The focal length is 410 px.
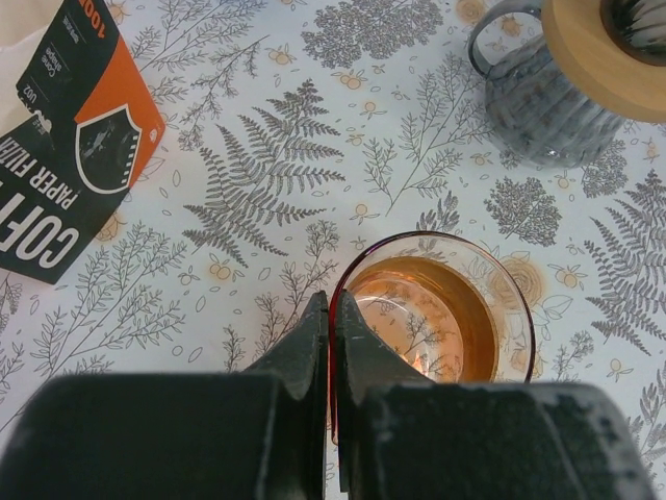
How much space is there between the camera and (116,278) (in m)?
0.261

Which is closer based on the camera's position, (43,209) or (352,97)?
(43,209)

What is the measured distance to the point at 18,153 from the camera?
0.171m

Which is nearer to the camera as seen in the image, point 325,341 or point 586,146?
point 325,341

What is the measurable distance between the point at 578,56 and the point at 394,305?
17.6cm

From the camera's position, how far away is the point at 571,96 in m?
0.260

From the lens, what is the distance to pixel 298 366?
0.084 metres

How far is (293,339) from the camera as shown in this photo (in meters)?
0.101

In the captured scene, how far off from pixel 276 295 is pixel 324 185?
0.087 m

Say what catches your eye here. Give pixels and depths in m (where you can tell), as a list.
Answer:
- orange glass carafe (437, 313)
- grey dripper (541, 104): 0.280 m

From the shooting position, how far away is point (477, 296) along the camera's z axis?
171 millimetres

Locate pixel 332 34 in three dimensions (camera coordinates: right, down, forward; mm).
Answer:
(-6, -180, 337)

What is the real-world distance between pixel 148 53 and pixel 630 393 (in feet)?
1.424

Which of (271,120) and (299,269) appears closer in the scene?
(299,269)

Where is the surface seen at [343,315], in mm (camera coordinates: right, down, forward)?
(1, 19, 121)

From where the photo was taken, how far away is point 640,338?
301 millimetres

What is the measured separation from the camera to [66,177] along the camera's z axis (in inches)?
8.20

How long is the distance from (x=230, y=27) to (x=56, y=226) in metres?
0.207
